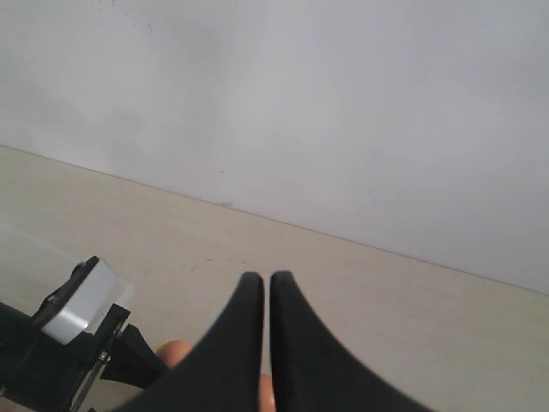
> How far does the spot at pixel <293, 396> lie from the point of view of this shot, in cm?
Approximately 6.2cm.
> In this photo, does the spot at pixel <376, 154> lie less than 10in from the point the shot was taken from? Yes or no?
No.
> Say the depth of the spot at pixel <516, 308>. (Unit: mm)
Approximately 626mm.
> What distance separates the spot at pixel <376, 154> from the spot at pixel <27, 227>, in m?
Approximately 0.508m.
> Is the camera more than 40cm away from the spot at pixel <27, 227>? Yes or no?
Yes.
